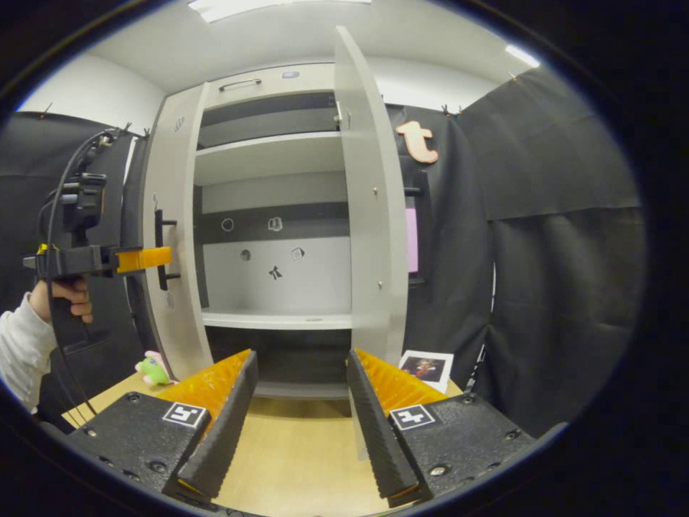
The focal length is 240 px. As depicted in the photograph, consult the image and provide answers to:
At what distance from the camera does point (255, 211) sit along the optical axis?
0.662 metres

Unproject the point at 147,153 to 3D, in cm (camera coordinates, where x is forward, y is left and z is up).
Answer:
(35.5, 46.6, 30.9)

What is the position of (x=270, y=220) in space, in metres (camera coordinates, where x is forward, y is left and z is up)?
(0.668, 0.223, 0.135)

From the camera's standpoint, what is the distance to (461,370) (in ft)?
3.416

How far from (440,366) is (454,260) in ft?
1.804

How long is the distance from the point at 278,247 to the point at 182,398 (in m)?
0.639

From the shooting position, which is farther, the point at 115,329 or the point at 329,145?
the point at 115,329

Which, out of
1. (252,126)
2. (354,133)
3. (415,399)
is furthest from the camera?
(252,126)

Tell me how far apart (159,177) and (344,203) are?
1.632 feet

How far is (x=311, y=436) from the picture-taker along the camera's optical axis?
427mm

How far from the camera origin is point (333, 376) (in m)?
0.611

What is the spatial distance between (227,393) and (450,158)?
1.216 metres

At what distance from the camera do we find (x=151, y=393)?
1.437 feet

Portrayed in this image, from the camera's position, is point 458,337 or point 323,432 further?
point 458,337

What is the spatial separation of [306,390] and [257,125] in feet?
2.829

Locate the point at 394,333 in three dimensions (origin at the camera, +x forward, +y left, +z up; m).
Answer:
(0.185, -0.045, -0.071)

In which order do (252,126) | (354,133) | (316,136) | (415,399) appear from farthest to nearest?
(252,126)
(316,136)
(354,133)
(415,399)

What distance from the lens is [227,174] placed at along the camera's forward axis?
55.4cm

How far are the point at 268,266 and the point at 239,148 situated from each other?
414 millimetres

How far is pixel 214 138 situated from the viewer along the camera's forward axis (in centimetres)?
53.3

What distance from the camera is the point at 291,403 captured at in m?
0.579

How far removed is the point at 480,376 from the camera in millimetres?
1027

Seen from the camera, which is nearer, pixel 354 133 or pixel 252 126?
pixel 354 133
